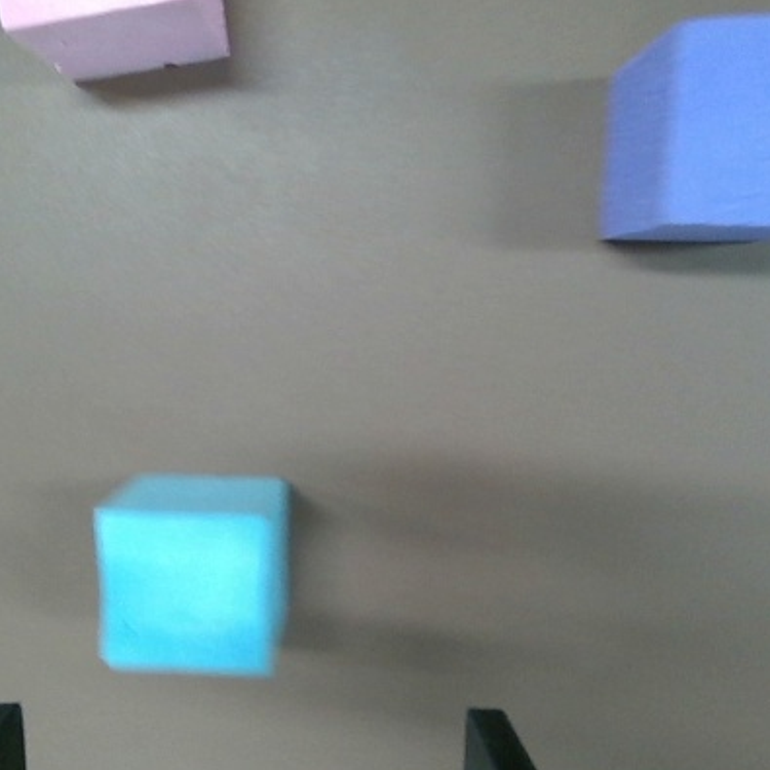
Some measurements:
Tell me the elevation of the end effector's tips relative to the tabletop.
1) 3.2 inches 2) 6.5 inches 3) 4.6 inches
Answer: 2
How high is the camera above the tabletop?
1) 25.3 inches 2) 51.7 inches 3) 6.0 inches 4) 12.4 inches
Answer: 4
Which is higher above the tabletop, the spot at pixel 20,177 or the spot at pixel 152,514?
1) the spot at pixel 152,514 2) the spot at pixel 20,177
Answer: 1
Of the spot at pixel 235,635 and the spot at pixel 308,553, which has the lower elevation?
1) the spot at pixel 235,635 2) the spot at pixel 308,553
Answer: 2
